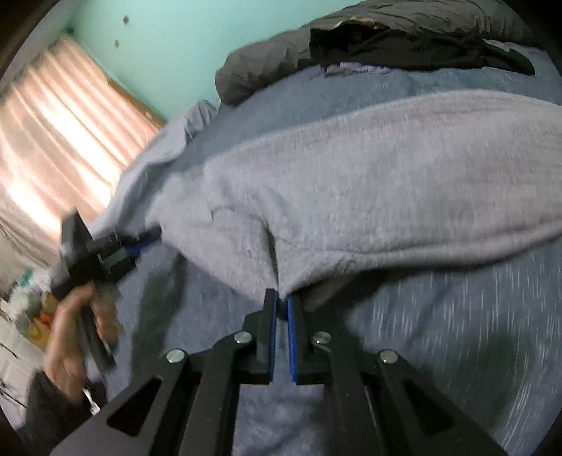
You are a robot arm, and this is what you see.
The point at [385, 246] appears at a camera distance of 13.3 cm.
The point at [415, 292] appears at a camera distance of 12.7 cm.
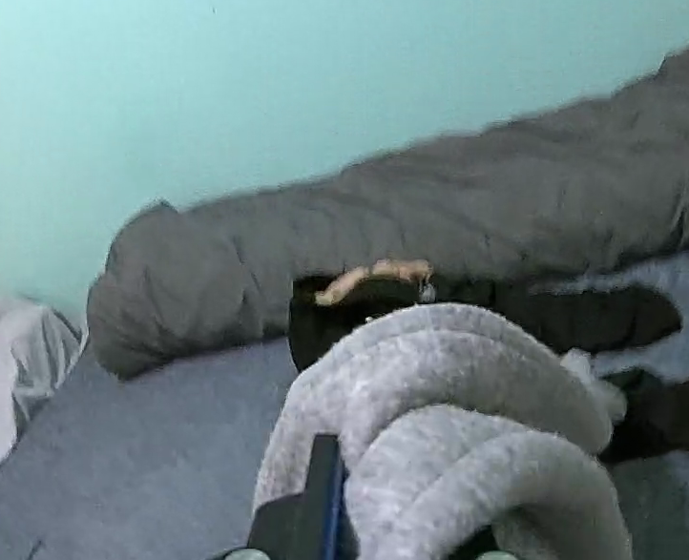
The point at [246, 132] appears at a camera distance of 121.5 cm.
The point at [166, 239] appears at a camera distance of 114.7 cm.
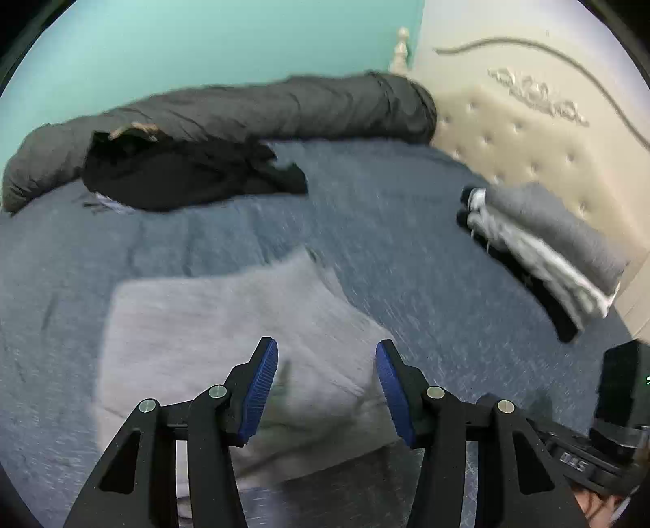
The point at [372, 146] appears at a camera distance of 76.6 cm.
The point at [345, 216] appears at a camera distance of 43.5 cm.
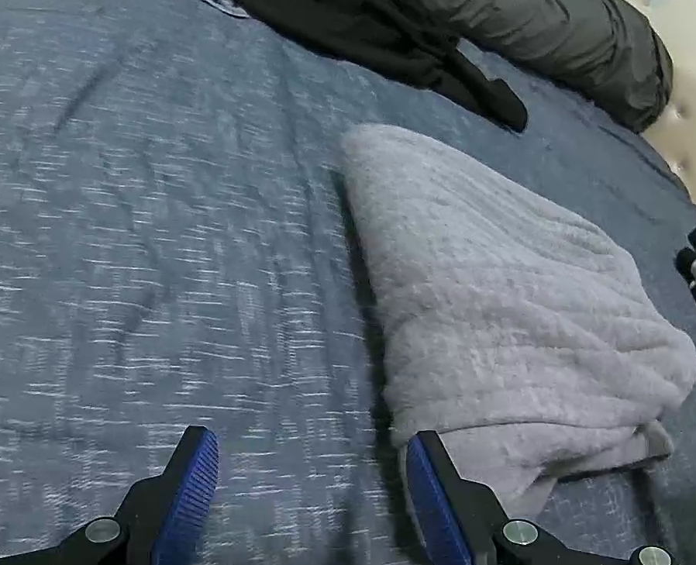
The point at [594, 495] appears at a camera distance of 25.2 cm.
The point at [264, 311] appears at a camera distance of 21.6 cm.
